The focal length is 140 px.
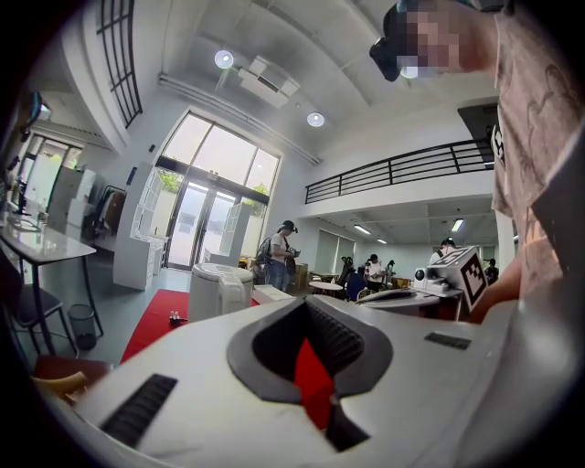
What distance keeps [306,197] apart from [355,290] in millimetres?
3431

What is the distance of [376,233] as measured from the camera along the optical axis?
15.724ft

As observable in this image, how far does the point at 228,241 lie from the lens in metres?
2.535

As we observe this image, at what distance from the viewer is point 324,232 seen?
5.332m

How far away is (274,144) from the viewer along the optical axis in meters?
3.954

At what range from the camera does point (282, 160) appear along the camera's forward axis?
13.738 feet

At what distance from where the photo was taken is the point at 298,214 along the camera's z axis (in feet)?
14.982

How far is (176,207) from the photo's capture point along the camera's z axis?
2.621 metres

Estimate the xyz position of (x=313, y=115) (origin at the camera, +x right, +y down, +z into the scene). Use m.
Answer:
(0.461, -3.185, 3.092)

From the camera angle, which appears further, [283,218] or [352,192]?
[283,218]

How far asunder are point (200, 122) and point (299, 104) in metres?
2.860

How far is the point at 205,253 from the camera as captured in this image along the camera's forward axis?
256.3 centimetres

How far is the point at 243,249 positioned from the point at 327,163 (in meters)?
3.808

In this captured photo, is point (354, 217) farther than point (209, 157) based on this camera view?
Yes

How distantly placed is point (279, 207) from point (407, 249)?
540.1cm

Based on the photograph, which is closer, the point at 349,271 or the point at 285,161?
the point at 349,271

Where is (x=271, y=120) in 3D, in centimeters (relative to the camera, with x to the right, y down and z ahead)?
(-77.1, -343.8, 351.5)
